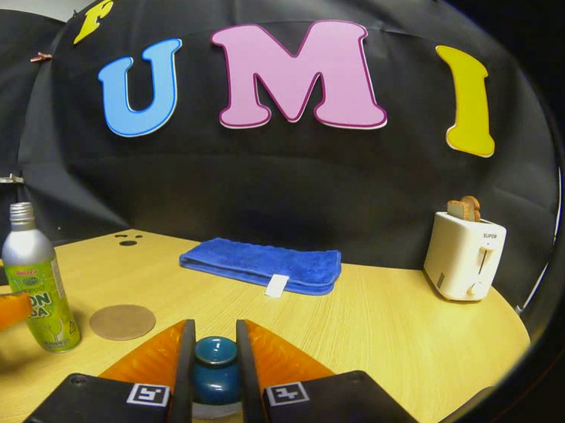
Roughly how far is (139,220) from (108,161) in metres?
0.27

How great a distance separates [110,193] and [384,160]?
0.87 metres

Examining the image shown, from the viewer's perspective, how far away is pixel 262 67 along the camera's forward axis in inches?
18.38

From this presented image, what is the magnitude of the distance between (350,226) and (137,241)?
62.2 centimetres

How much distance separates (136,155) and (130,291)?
1.611ft

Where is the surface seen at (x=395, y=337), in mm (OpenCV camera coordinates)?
(180, 194, 274)

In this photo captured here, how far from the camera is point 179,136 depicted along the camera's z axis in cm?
57.3

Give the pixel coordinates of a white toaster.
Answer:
(464,253)

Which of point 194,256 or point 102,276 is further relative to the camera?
point 194,256

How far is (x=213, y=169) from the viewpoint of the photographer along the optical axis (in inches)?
22.94

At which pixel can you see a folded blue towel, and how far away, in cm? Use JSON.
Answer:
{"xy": [262, 263], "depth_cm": 51.4}

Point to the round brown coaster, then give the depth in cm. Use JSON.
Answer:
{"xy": [121, 321], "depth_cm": 25.8}

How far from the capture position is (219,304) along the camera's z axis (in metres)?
0.36

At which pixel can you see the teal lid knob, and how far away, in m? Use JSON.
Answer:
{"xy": [215, 362], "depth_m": 0.090}

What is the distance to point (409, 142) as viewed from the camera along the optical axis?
44.6 cm

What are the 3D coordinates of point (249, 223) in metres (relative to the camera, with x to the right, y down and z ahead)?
(-0.083, 0.034, 0.610)

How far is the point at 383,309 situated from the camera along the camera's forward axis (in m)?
0.36

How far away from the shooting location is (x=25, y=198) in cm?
60.3

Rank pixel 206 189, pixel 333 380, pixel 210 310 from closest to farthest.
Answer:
pixel 333 380 → pixel 210 310 → pixel 206 189

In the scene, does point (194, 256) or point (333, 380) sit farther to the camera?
point (194, 256)

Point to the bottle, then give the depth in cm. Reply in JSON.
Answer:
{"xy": [38, 283], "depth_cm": 13.6}

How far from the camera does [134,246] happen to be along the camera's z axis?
1.975 ft
